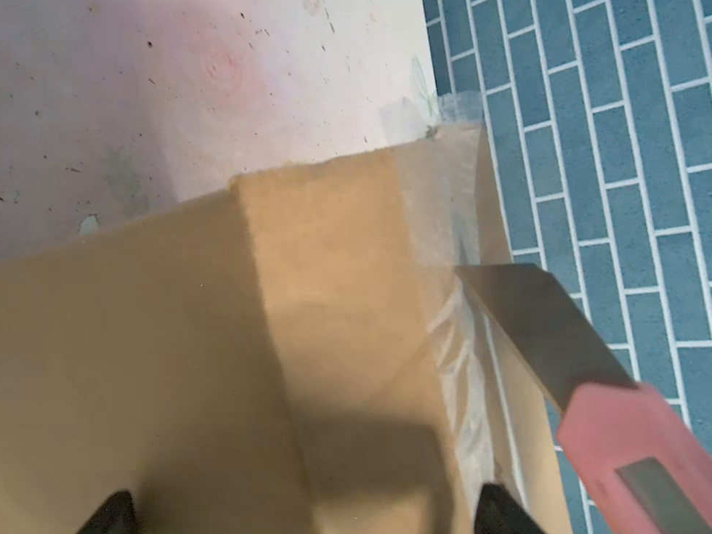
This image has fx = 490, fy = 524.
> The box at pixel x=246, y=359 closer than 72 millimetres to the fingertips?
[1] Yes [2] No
1
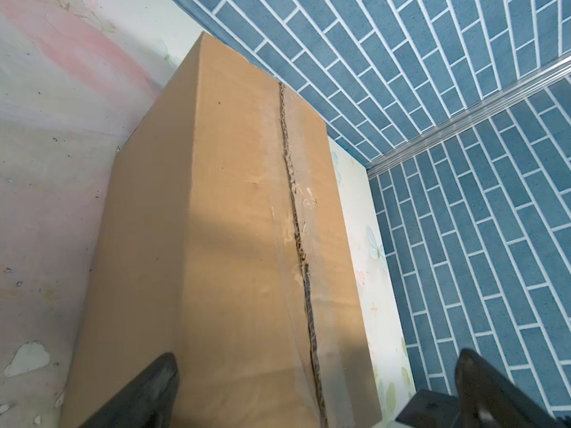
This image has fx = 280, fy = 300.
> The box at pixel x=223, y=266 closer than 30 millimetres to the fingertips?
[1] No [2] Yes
1
